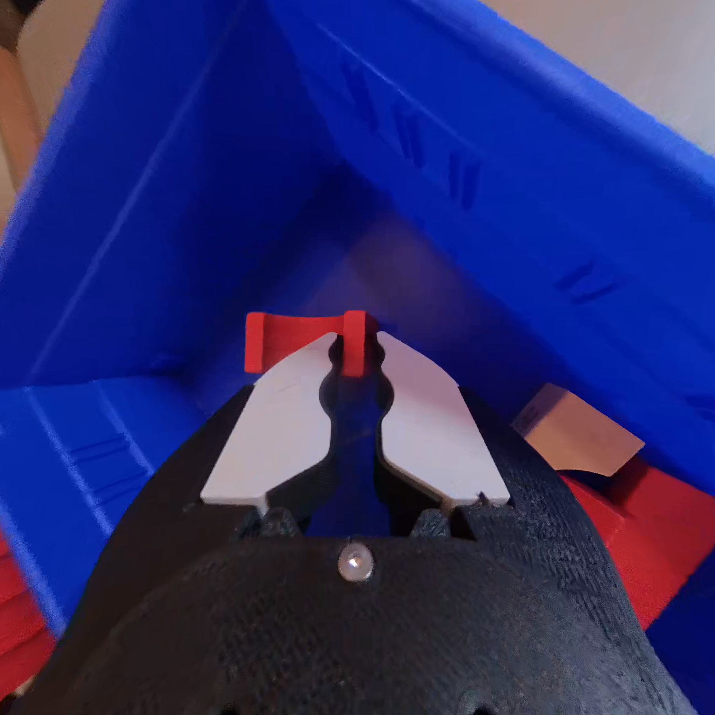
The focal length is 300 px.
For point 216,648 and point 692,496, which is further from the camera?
point 692,496

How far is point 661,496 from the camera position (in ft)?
0.376

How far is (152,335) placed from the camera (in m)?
0.168

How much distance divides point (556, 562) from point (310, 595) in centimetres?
4.3

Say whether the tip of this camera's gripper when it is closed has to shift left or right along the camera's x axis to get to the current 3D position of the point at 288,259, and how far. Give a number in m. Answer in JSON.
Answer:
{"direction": "left", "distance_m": 0.042}

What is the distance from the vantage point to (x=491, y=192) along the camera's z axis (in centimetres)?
8.6

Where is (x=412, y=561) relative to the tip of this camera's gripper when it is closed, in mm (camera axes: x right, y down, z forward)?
(10, 43, -94)

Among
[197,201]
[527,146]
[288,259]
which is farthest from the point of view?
[288,259]

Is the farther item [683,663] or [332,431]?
[683,663]

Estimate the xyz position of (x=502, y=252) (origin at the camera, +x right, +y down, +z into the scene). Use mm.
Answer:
(52, -38, 108)

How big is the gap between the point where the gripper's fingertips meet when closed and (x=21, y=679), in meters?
0.348

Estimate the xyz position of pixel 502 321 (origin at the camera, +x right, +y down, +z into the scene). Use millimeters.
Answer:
(70, -17, 145)

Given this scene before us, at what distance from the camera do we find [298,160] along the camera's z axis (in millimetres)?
148

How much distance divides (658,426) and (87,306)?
235mm

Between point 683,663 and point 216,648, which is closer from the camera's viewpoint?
point 216,648

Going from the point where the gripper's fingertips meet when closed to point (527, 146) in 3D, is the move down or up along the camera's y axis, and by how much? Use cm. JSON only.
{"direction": "up", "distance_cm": 3.6}

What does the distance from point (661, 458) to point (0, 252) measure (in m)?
0.260

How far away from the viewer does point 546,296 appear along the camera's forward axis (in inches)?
4.22

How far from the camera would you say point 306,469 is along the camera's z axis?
0.226 feet

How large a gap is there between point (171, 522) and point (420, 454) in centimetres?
5.5

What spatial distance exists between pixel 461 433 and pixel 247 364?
0.098 m

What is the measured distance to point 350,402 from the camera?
0.572 feet

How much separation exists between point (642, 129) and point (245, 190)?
0.142 m

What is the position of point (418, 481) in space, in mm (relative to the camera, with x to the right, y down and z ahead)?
(14, 28, 67)

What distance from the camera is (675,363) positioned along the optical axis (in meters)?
0.079

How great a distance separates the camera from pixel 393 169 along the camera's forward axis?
0.126 m

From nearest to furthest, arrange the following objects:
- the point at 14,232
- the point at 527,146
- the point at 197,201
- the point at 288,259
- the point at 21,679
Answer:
the point at 527,146
the point at 14,232
the point at 197,201
the point at 288,259
the point at 21,679
